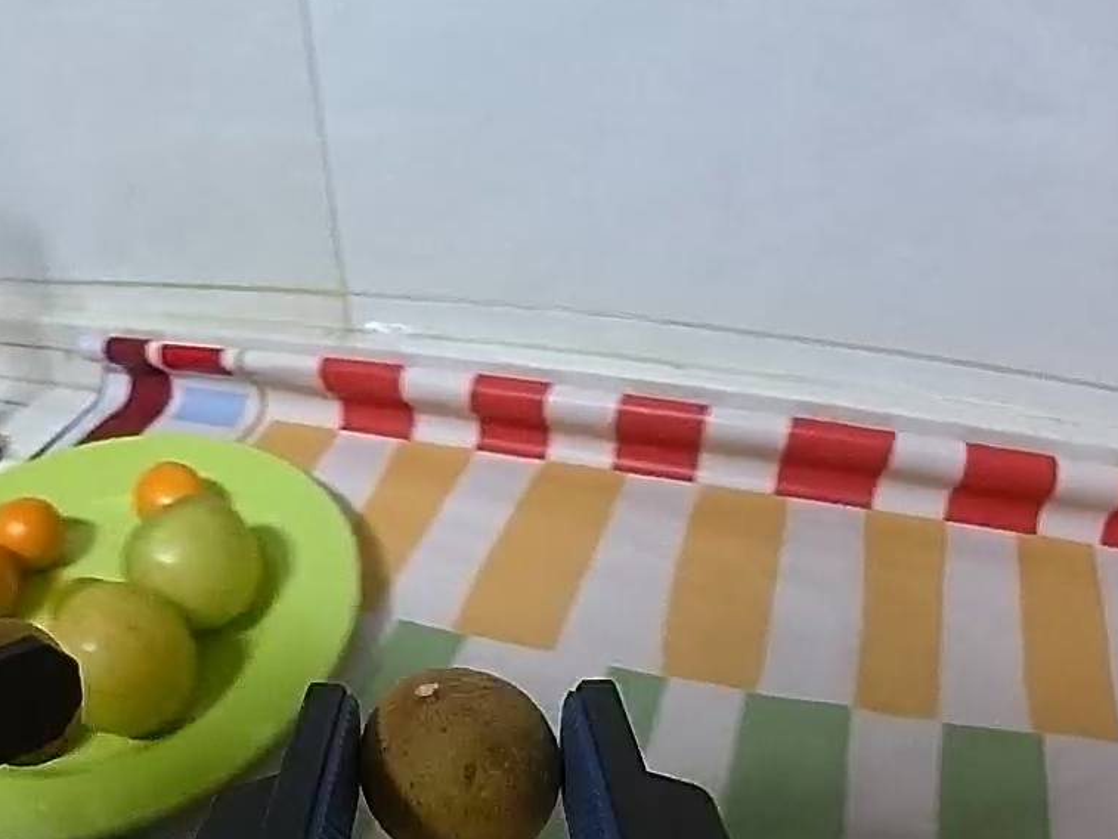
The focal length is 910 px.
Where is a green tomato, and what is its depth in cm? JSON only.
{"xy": [195, 551], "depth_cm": 30.2}
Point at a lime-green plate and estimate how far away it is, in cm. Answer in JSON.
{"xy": [114, 785], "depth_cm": 25.5}
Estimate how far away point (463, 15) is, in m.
0.324
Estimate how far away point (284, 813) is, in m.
0.093
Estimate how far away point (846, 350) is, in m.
0.345
